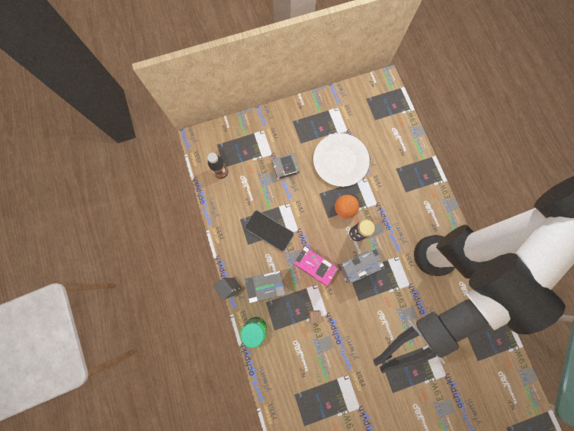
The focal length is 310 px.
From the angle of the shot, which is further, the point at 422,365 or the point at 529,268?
the point at 422,365

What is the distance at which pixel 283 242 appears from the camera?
1045 mm

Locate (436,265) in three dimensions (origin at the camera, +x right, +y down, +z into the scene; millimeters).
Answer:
(471, 158, 994)

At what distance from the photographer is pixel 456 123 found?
1.995 metres

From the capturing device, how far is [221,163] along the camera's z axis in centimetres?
99.6

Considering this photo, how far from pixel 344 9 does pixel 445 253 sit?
0.737 metres

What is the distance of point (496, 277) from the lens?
565mm

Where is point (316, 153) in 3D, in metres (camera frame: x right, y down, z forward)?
(0.105, -0.218, 1.101)

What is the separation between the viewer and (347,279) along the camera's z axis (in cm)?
97.9

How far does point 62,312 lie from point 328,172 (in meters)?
1.244

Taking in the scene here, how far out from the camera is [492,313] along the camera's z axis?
571 millimetres

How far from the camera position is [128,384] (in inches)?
66.21

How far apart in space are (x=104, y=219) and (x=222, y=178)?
45.70 inches

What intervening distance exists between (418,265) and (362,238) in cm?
22.3

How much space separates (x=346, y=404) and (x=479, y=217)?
1448mm

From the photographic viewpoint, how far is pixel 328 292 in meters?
1.024

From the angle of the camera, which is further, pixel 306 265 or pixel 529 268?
pixel 306 265

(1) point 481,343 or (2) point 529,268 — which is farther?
(1) point 481,343

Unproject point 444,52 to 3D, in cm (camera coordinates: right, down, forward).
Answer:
(105.1, -109.3, 209.2)

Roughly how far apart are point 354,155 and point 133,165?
1.438 m

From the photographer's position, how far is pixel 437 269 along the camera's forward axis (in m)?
1.007
